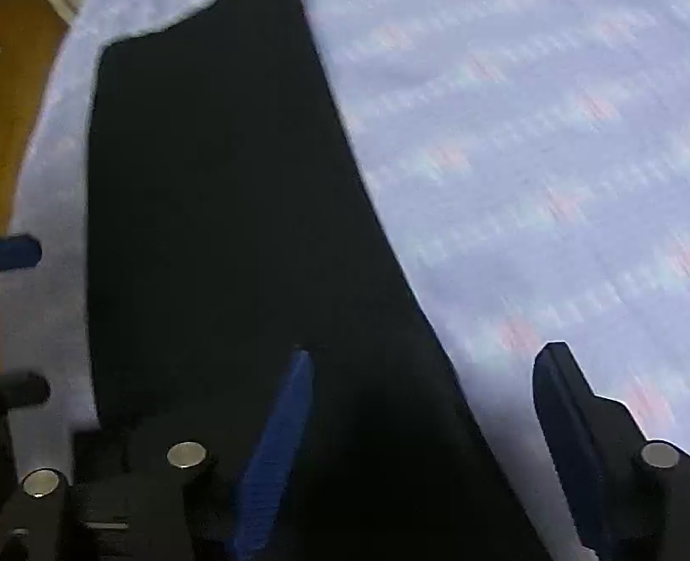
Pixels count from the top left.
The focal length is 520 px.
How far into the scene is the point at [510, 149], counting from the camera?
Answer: 24.7 centimetres
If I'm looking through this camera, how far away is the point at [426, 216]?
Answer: 24.8 centimetres
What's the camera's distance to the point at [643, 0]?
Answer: 25.5 centimetres
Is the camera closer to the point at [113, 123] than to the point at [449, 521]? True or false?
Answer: false
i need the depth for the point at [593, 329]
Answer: 20.5 centimetres
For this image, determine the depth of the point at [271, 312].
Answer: 25.4 centimetres
